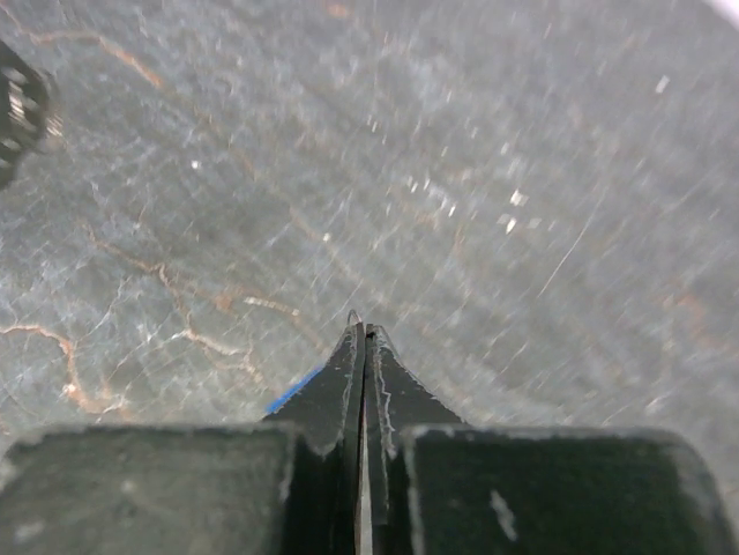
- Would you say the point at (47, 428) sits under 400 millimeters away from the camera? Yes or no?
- Yes
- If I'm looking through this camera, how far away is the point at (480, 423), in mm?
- 283 millimeters
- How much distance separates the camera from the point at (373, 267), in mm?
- 321 millimeters
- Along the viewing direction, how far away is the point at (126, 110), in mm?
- 357 millimeters
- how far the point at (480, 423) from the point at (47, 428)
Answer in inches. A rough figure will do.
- 9 inches
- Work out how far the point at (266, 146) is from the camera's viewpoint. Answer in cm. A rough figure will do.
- 36 centimeters
